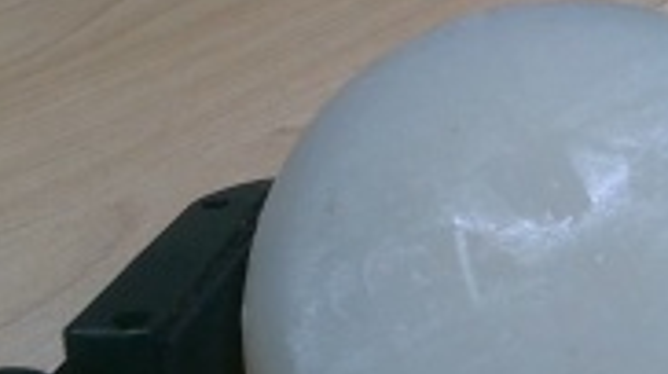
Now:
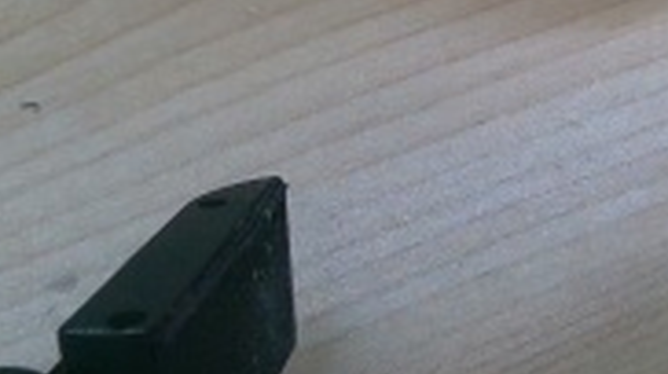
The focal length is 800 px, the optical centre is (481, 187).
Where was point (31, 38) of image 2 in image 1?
out of view
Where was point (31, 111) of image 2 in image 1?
out of view
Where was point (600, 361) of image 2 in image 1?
out of view
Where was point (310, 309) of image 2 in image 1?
out of view
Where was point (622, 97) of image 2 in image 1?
out of view
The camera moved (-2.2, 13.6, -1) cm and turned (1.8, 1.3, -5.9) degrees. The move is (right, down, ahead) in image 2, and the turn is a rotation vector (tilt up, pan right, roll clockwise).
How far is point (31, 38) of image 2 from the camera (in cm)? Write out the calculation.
In image 1: out of view, so can't triangulate
Estimated depth ≈ 12.8 cm
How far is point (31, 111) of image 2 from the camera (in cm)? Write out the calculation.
In image 1: out of view, so can't triangulate
Estimated depth ≈ 12.3 cm
